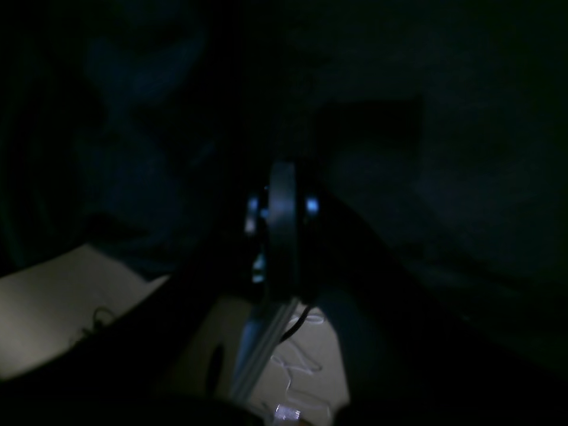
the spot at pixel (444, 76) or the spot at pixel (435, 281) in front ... spot at pixel (444, 76)
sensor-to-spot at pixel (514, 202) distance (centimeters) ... 11.0
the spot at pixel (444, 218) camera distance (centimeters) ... 12.0
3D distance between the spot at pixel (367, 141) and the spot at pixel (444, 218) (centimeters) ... 4.1
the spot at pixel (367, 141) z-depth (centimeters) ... 11.9
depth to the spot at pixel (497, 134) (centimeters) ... 10.3
